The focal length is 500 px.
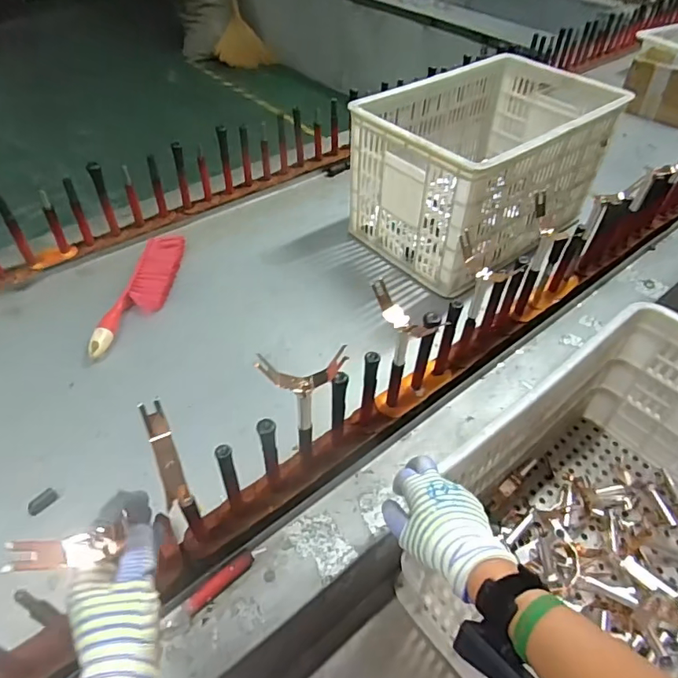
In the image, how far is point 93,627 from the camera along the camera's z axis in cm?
34.9

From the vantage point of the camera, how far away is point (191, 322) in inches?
33.94

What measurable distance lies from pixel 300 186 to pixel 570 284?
2.117 feet

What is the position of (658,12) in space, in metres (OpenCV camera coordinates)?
(1.382, -1.413, 2.166)

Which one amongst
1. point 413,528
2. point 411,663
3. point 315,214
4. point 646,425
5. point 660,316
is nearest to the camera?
point 413,528

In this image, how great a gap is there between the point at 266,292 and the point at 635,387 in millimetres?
671

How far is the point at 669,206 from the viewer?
3.673 ft

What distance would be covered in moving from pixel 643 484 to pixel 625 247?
486 millimetres

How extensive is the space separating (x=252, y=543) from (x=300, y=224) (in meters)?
0.715

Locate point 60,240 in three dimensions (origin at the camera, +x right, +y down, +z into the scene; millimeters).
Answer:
(-517, -183, 931)

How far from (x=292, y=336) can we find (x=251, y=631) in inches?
17.60

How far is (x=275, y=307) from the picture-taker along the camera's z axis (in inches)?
35.64

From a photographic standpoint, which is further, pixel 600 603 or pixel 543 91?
pixel 543 91

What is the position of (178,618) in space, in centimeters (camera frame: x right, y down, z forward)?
(-17.6, 30.6, 54.8)

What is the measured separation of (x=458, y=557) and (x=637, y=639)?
39.5 cm

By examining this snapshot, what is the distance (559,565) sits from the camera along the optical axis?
2.442 ft

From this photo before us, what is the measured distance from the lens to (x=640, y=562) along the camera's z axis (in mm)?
752

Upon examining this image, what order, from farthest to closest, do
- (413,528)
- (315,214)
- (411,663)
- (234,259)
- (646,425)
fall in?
(315,214) → (234,259) → (646,425) → (411,663) → (413,528)

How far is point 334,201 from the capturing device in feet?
3.771

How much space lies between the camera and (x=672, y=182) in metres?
1.020

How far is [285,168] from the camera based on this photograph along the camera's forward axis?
1.190 metres

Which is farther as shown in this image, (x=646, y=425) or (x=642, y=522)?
(x=646, y=425)
